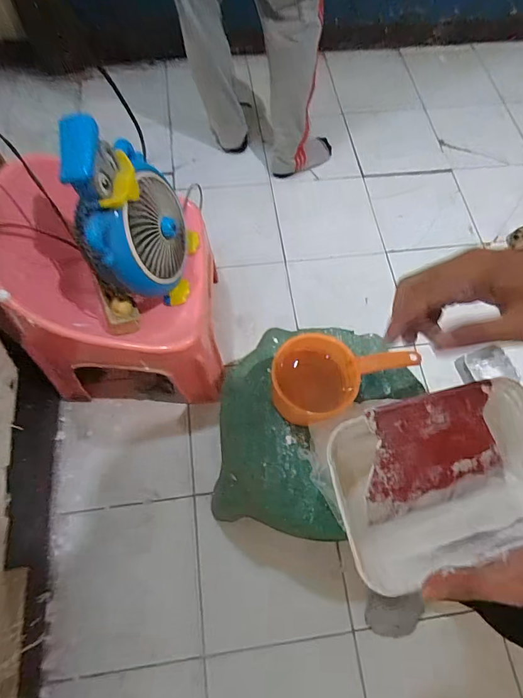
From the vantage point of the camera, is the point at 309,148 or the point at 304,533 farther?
the point at 309,148

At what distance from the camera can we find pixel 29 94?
1.27 meters

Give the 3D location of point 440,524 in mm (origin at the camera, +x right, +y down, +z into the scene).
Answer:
(139, 135, 315)

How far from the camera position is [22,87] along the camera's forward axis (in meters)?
1.25

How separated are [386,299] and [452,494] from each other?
84.5cm

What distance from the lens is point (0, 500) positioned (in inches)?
27.52

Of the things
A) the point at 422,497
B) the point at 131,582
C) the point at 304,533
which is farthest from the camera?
the point at 131,582

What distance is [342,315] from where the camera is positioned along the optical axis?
111.8 cm

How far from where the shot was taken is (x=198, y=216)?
87.5cm

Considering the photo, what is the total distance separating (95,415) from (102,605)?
1.265ft

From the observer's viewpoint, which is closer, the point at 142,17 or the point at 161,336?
the point at 161,336

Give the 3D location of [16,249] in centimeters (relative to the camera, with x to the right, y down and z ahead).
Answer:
(-39.9, -16.1, 66.6)

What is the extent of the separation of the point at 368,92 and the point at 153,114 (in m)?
0.74

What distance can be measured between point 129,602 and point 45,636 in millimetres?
158

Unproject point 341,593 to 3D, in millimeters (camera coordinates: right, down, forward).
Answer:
(164, 503, 841)

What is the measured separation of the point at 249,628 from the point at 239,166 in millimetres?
1171

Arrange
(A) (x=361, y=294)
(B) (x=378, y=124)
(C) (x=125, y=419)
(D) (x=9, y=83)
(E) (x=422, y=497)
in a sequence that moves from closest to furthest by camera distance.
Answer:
(E) (x=422, y=497), (C) (x=125, y=419), (A) (x=361, y=294), (D) (x=9, y=83), (B) (x=378, y=124)

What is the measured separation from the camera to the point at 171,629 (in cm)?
79.9

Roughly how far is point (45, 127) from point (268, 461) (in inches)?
53.41

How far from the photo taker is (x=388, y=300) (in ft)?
3.63

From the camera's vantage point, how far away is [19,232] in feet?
2.21

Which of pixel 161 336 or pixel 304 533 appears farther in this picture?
pixel 161 336

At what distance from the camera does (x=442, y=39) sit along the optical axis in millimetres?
1500
